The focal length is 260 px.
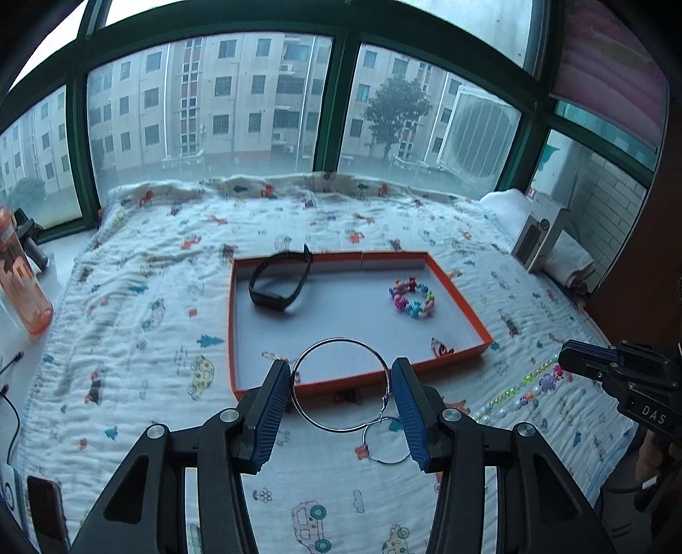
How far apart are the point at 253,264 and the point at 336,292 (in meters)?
0.117

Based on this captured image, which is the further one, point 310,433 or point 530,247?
point 530,247

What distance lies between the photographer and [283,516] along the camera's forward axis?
0.151 meters

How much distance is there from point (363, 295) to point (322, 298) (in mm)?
55

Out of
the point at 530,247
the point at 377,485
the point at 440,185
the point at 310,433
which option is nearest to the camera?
the point at 377,485

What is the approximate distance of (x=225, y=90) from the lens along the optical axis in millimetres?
373

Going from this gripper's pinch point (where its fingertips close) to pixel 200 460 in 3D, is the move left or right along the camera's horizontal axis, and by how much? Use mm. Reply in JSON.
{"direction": "left", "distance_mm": 40}

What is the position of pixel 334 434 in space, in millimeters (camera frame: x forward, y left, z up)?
(214, 6, -125)

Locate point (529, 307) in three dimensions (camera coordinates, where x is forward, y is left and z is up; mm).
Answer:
(401, -353, -20)

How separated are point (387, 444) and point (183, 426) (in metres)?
0.191

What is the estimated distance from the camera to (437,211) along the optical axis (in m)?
0.604

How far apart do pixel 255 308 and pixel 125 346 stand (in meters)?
0.176

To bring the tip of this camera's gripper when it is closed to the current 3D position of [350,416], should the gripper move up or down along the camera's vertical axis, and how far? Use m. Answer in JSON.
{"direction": "down", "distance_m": 0.078}

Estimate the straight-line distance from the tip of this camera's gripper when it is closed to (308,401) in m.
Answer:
0.127

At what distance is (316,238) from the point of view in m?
0.435

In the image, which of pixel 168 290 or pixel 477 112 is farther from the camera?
pixel 477 112

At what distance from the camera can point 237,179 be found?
1.609ft

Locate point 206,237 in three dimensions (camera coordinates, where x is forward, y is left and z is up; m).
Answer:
(0.390, 0.227, 0.098)

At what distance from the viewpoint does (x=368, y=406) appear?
0.240 meters

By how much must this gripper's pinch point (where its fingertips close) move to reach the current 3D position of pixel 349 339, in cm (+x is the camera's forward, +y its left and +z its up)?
(15.7, -0.9, -1.3)

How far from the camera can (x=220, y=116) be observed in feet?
1.346

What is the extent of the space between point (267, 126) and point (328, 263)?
0.358 m

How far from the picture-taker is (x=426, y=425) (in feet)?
0.240

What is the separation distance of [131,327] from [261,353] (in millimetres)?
178

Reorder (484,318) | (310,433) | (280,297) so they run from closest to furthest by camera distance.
(310,433) < (280,297) < (484,318)

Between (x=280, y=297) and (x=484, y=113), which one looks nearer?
(x=280, y=297)

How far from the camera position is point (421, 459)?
0.226 ft
